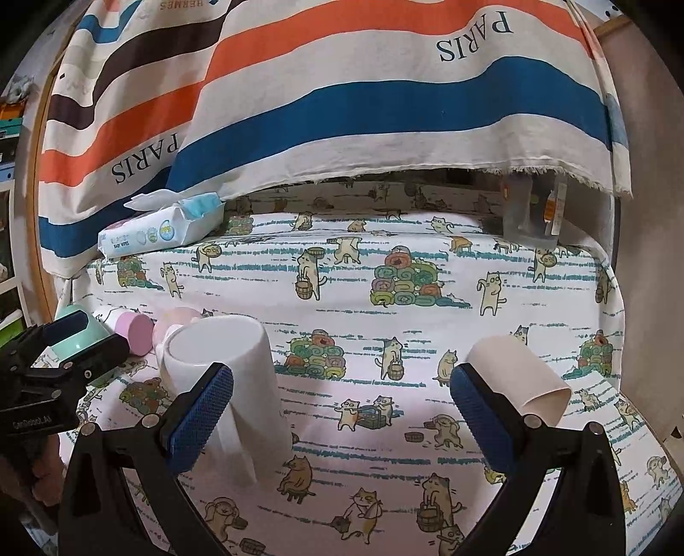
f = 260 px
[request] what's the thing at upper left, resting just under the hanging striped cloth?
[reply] a pack of wipes
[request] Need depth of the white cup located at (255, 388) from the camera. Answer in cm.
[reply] 15 cm
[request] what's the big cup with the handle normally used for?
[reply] It's used for holding drinks.
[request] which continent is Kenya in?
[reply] Africa
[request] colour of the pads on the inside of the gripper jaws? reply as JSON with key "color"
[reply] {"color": "blue"}
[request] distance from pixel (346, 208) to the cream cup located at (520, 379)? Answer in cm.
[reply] 33 cm
